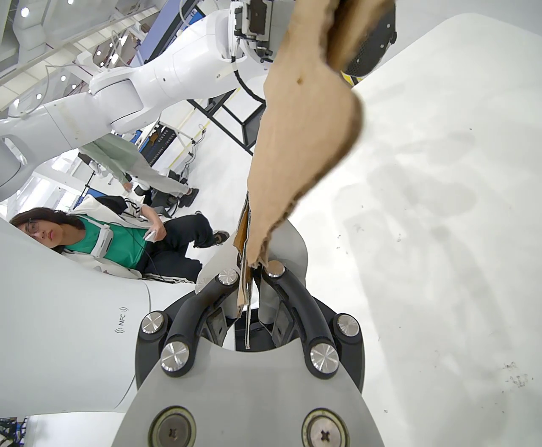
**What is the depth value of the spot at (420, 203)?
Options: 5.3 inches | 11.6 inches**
11.6 inches

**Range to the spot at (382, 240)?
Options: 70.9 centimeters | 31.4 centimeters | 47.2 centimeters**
31.4 centimeters

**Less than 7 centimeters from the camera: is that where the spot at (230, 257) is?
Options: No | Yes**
No

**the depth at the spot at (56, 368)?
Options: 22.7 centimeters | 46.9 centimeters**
22.7 centimeters

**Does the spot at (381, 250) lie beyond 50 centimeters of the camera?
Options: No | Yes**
No

